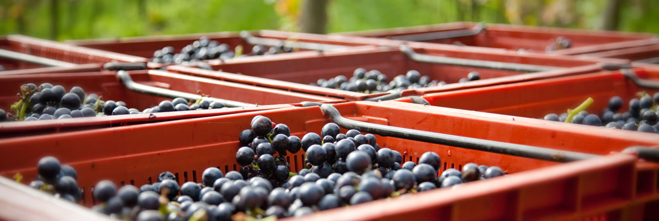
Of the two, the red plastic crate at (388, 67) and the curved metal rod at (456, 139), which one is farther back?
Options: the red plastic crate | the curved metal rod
the red plastic crate
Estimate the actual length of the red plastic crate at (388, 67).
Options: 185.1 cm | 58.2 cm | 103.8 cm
58.2 cm
